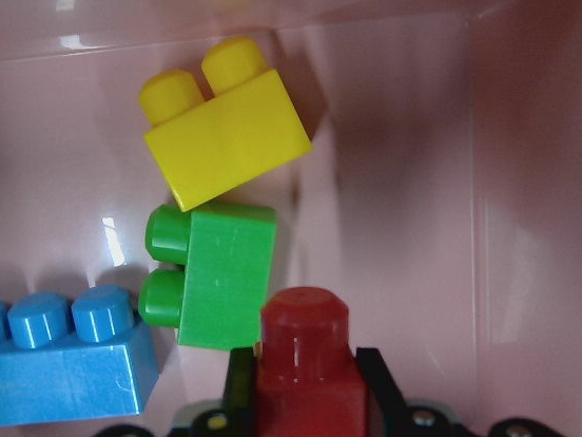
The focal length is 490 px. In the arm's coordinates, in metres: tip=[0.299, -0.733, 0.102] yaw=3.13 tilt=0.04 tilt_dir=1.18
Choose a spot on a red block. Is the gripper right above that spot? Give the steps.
Red block: at (312, 405)
Where the gripper would land: (305, 378)
Gap right in the picture ≈ 0.001 m
Gap up in the picture ≈ 0.004 m
Picture right, in the arm's axes = (cos(yaw), sin(yaw)) = (cos(3.13), sin(3.13)) = (-1.000, 0.012)
Picture up, in the arm's axes = (-sin(yaw), cos(yaw)) = (-0.012, -1.000)
Move = gap right * picture right + gap up * picture up = 0.001 * (-1.000, 0.012) + 0.004 * (-0.012, -1.000) = (-0.001, -0.004) m
Goal = tip + move = (0.299, -0.733) + (-0.001, -0.004) = (0.298, -0.737) m
Length of the move = sqrt((-0.001)^2 + (-0.004)^2) = 0.004 m
Lined up (within 0.02 m)? 0.004 < 0.02, so yes
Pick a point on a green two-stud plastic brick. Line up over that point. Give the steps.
Green two-stud plastic brick: at (222, 242)
Where the gripper would land: (305, 378)
Gap right in the picture ≈ -0.032 m
Gap up in the picture ≈ 0.034 m
Picture right, in the arm's axes = (cos(yaw), sin(yaw)) = (cos(3.13), sin(3.13)) = (-1.000, 0.012)
Picture up, in the arm's axes = (-sin(yaw), cos(yaw)) = (-0.012, -1.000)
Move = gap right * picture right + gap up * picture up = -0.032 * (-1.000, 0.012) + 0.034 * (-0.012, -1.000) = (0.032, -0.034) m
Goal = tip + move = (0.299, -0.733) + (0.032, -0.034) = (0.331, -0.767) m
Length of the move = sqrt(0.032^2 + (-0.034)^2) = 0.047 m
Lined up before the move (within 0.02 m)? 0.047 >= 0.02, so no
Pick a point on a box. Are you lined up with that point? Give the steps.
Box: at (441, 69)
Where the gripper would land: (305, 378)
Gap right in the picture ≈ 0.069 m
Gap up in the picture ≈ 0.108 m
Picture right, in the arm's axes = (cos(yaw), sin(yaw)) = (cos(3.13), sin(3.13)) = (-1.000, 0.012)
Picture up, in the arm's axes = (-sin(yaw), cos(yaw)) = (-0.012, -1.000)
Move = gap right * picture right + gap up * picture up = 0.069 * (-1.000, 0.012) + 0.108 * (-0.012, -1.000) = (-0.070, -0.107) m
Goal = tip + move = (0.299, -0.733) + (-0.070, -0.107) = (0.229, -0.840) m
Length of the move = sqrt((-0.070)^2 + (-0.107)^2) = 0.128 m
Lined up (within 0.02 m)? 0.128 >= 0.02, so no
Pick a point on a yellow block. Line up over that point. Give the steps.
Yellow block: at (214, 145)
Where the gripper would land: (305, 378)
Gap right in the picture ≈ -0.034 m
Gap up in the picture ≈ 0.076 m
Picture right, in the arm's axes = (cos(yaw), sin(yaw)) = (cos(3.13), sin(3.13)) = (-1.000, 0.012)
Picture up, in the arm's axes = (-sin(yaw), cos(yaw)) = (-0.012, -1.000)
Move = gap right * picture right + gap up * picture up = -0.034 * (-1.000, 0.012) + 0.076 * (-0.012, -1.000) = (0.033, -0.076) m
Goal = tip + move = (0.299, -0.733) + (0.033, -0.076) = (0.332, -0.809) m
Length of the move = sqrt(0.033^2 + (-0.076)^2) = 0.083 m
Lined up before the move (within 0.02 m)? 0.083 >= 0.02, so no
